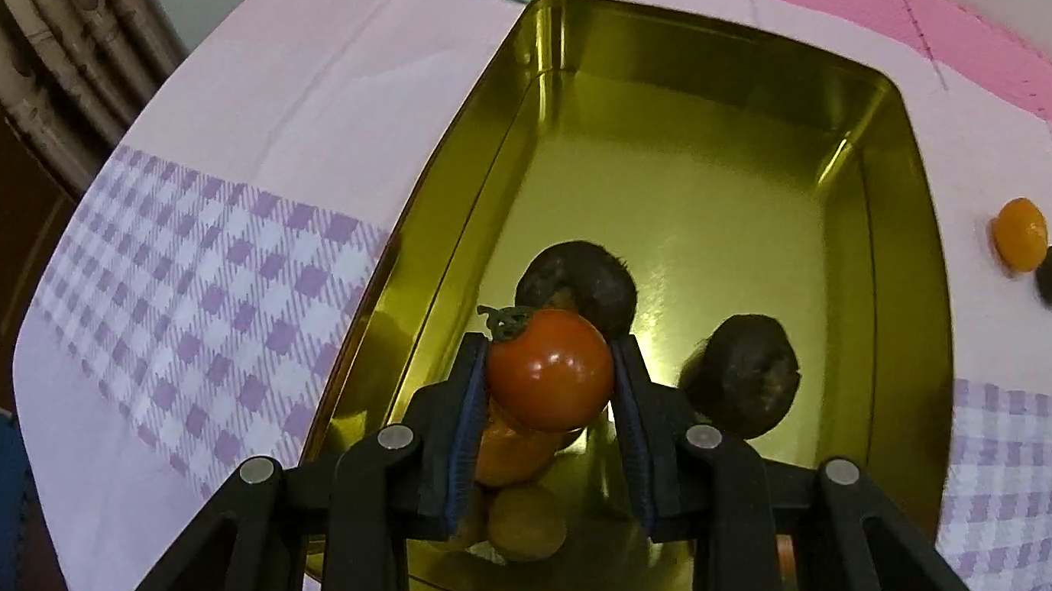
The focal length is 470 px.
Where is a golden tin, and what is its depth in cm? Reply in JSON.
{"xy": [715, 160], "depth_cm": 20.3}
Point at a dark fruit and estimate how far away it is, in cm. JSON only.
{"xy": [577, 286], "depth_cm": 14.2}
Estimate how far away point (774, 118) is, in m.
0.216
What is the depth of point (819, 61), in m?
0.179
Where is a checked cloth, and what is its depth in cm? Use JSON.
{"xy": [195, 259], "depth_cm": 18.5}
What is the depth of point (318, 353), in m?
0.162
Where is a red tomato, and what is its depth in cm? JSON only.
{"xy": [548, 370], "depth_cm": 10.0}
